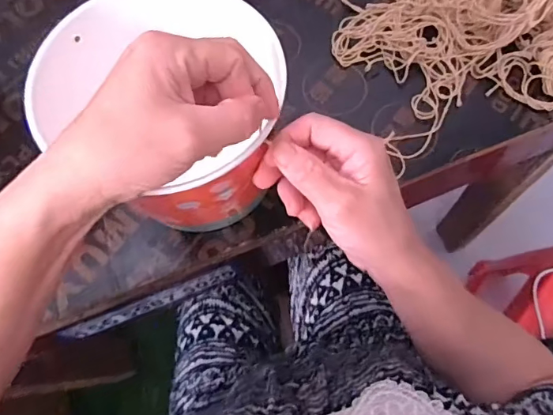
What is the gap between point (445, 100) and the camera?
17.48 inches

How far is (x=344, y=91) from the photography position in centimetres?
46.2

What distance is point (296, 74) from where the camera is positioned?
474 millimetres

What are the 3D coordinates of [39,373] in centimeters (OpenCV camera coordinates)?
(-46.1, 32.3, 101.7)

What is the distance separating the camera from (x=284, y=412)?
34.1 centimetres

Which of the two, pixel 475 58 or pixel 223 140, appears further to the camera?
pixel 475 58

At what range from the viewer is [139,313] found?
1.576ft

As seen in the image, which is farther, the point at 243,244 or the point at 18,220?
the point at 243,244

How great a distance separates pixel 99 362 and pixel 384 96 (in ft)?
3.095

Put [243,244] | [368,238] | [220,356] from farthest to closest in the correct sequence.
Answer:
[220,356] → [243,244] → [368,238]

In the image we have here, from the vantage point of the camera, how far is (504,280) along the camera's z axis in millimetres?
1045

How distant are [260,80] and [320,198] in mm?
80

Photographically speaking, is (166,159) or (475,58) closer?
(166,159)

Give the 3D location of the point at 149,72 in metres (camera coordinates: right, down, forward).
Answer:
(-0.059, -0.064, 0.226)

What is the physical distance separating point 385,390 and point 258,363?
311 mm

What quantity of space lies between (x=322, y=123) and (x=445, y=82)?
207 mm

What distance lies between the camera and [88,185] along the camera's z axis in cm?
23.4

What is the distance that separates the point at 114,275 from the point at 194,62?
0.239 m

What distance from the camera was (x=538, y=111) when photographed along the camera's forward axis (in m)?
0.429

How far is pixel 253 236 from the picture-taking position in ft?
1.372

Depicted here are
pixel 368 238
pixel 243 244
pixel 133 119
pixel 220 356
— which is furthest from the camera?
pixel 220 356

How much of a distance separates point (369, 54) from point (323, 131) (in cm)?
19.9

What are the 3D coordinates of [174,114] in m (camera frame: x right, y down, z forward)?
(-0.047, -0.044, 0.227)
